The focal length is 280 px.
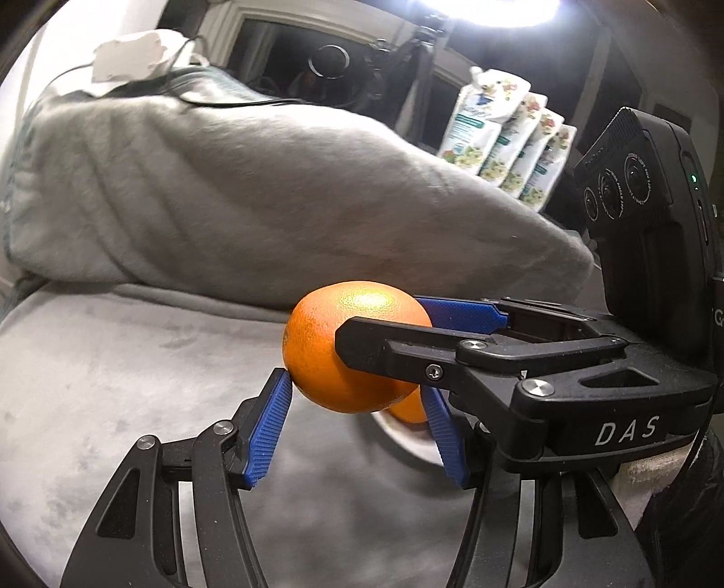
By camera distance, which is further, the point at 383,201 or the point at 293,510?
the point at 383,201

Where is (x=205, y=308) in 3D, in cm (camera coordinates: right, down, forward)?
(-15.1, 0.8, 24.8)

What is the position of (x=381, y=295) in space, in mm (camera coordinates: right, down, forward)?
(11, -2, 120)

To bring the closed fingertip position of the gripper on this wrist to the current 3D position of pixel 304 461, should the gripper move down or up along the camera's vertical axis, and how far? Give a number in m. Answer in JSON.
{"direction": "down", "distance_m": 0.081}

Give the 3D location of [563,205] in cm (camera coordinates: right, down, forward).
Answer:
(120.6, -55.8, 122.4)

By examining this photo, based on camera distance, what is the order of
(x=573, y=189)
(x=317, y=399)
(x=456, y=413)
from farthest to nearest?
(x=573, y=189) > (x=317, y=399) > (x=456, y=413)

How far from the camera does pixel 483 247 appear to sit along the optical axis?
0.281 metres

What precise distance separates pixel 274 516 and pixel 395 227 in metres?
0.242

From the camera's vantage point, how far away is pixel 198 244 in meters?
0.206

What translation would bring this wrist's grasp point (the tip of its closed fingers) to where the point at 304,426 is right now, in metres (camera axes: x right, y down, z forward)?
(-0.040, 0.063, 0.067)

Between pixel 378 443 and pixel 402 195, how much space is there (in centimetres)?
20.4

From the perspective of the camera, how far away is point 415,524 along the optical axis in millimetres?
154

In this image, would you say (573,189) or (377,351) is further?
(573,189)

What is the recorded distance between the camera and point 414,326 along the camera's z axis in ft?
0.283

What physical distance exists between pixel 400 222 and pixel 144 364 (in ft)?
0.819

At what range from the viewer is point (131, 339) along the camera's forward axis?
185 mm

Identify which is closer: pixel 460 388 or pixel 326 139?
pixel 460 388

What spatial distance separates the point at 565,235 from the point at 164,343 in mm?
518

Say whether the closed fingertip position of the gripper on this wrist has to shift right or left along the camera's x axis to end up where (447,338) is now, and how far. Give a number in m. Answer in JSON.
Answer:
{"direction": "right", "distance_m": 0.027}

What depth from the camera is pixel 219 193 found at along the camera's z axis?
0.594ft

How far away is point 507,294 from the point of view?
1.156 feet

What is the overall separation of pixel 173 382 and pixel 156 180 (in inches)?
6.29

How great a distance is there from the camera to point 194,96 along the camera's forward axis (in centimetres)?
14.0

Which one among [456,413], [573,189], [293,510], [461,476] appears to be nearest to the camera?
[461,476]

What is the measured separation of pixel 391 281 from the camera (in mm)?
273

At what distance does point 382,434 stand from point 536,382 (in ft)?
0.634

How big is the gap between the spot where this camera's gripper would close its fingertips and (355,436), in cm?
10.4
